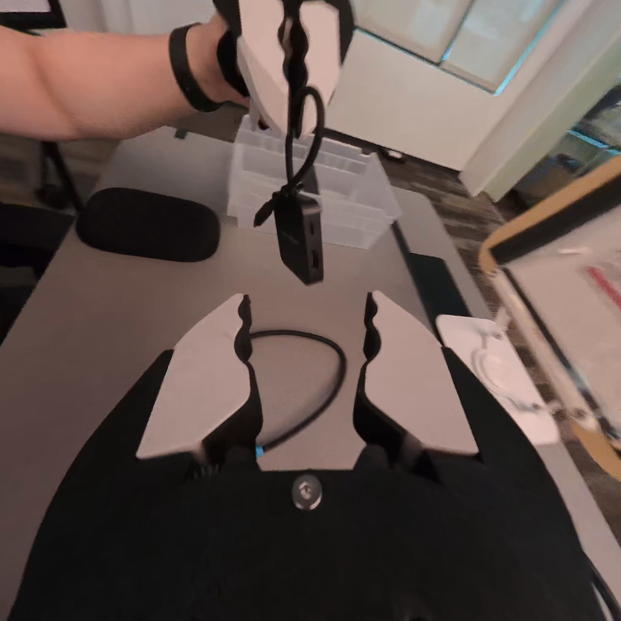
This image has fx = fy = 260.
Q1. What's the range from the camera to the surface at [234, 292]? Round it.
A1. I'd say 39cm.

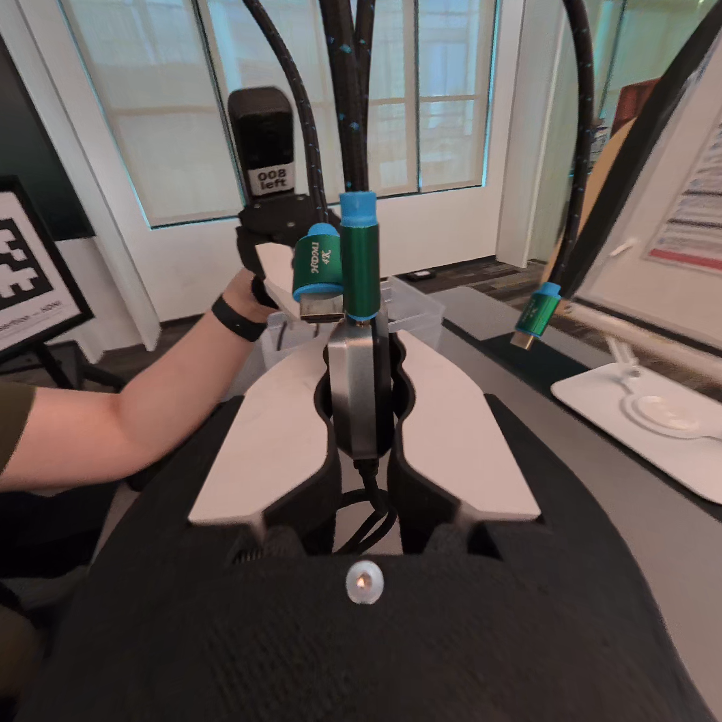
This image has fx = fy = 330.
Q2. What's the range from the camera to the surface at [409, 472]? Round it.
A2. I'd say 7cm.

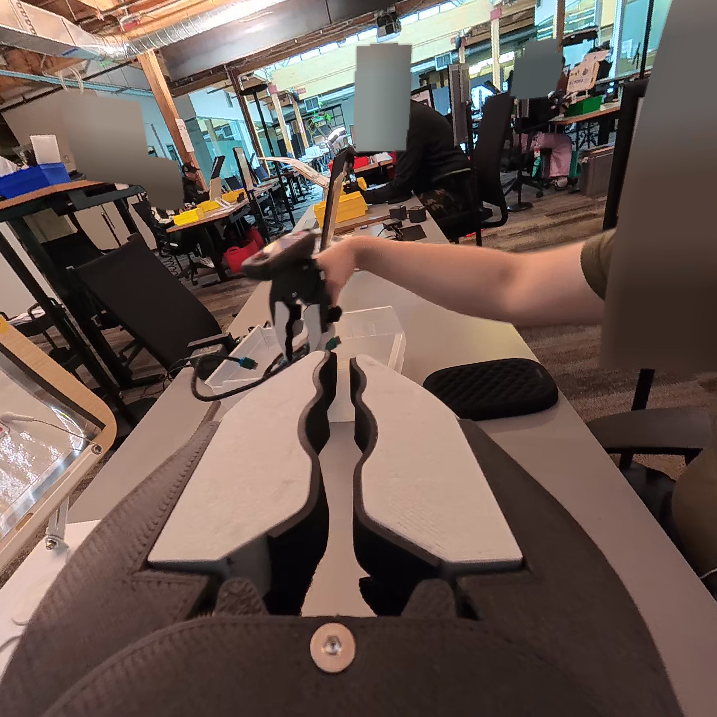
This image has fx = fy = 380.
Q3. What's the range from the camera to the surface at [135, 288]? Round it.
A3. I'd say 111cm.

